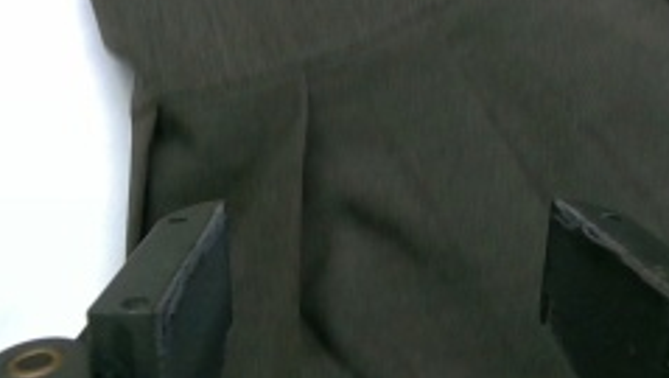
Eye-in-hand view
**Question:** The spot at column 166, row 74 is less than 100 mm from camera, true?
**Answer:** No.

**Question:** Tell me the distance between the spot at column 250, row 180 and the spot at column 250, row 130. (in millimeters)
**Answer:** Approximately 17 mm.

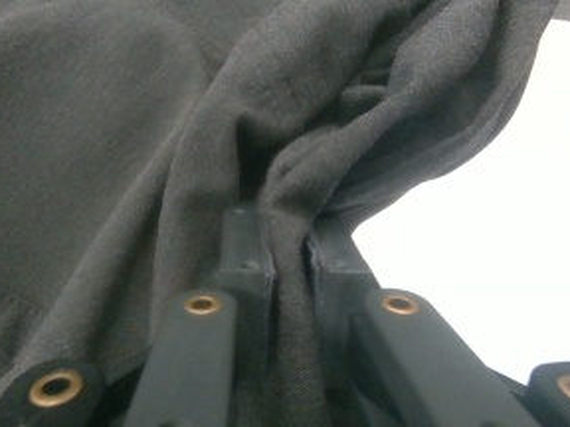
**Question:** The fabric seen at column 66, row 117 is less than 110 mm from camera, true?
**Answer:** No.

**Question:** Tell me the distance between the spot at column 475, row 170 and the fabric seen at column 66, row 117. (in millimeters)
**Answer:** Approximately 269 mm.

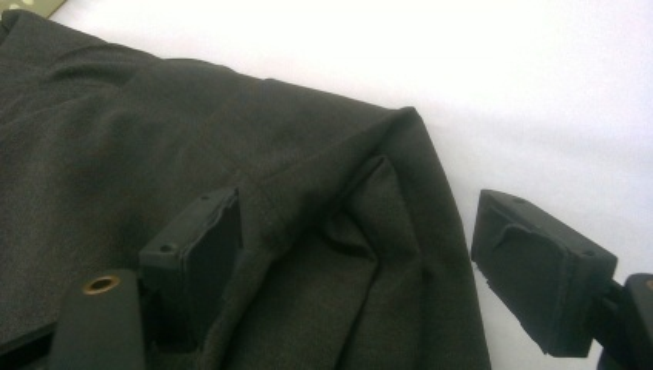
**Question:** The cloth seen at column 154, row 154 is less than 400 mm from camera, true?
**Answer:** Yes.

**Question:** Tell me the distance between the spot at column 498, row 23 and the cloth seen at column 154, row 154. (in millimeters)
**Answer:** Approximately 236 mm.

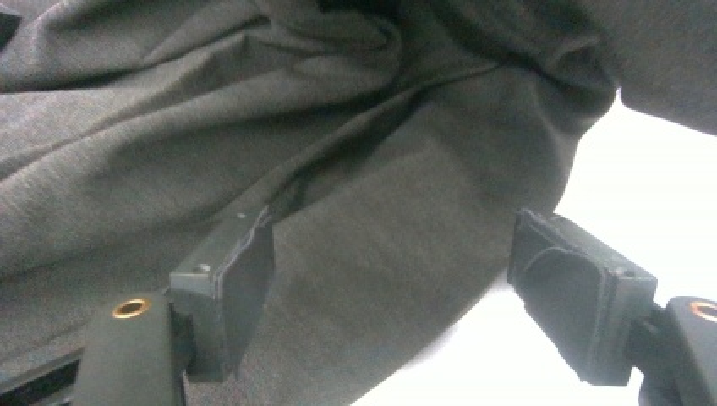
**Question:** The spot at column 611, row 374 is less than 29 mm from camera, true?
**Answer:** No.

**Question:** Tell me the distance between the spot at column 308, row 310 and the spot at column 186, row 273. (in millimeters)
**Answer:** Approximately 73 mm.

